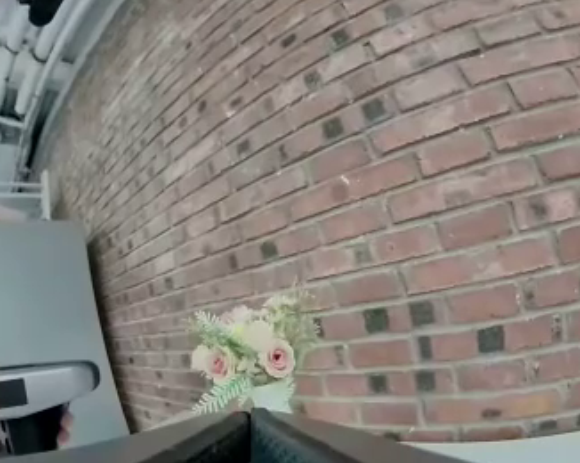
The segment joining the surface at column 16, row 276 and the surface at column 184, row 38 has a length of 98.2 cm.
In camera coordinates, the surface at column 16, row 276 has a depth of 64.3 cm.
Looking through the camera, the surface at column 29, row 170 is about 180.3 cm away.
A string stretched from the surface at column 404, row 168 to the surface at column 29, row 170 would measure 290.8 cm.
The range from the camera to the surface at column 184, row 38 is 75.0 cm.
